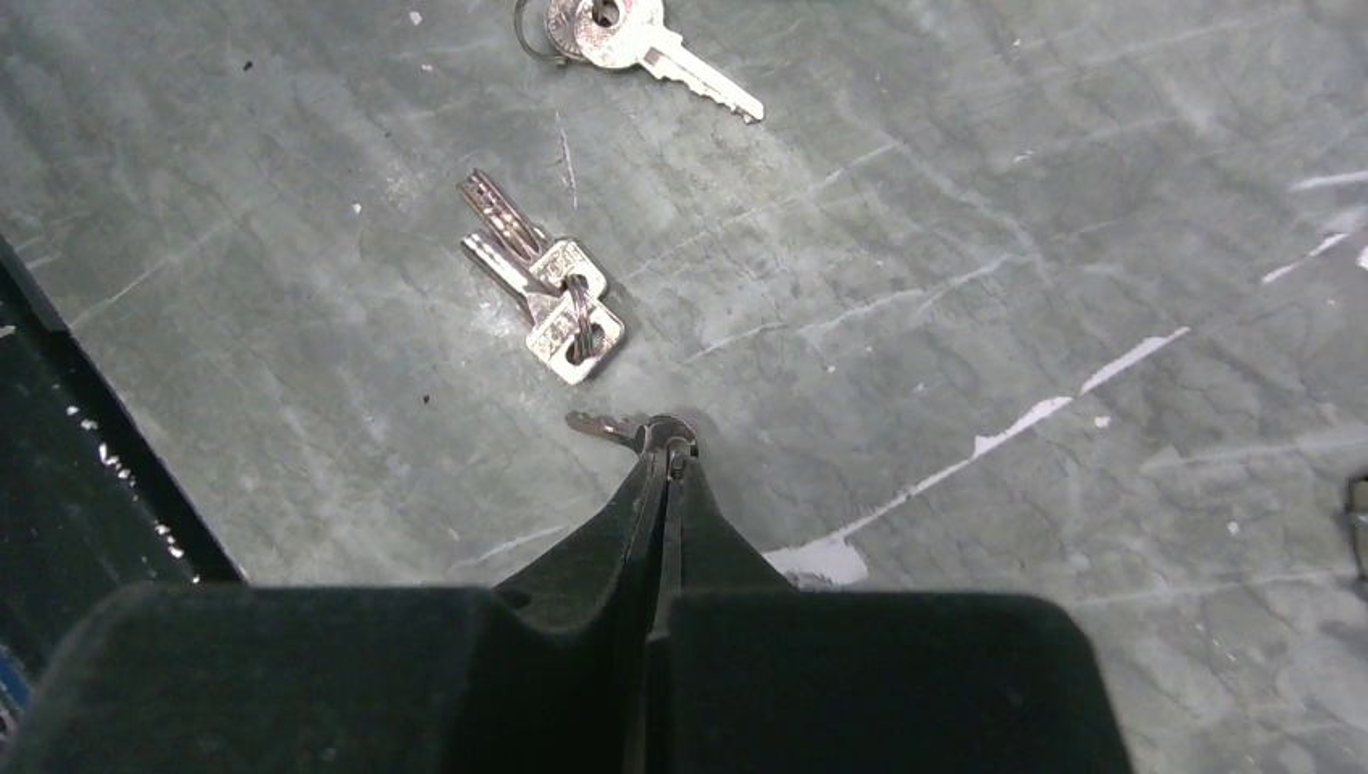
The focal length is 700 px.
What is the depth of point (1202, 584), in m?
0.151
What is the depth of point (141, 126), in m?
0.165
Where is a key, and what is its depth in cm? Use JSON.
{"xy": [554, 315], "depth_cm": 15.7}
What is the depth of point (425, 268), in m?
0.162
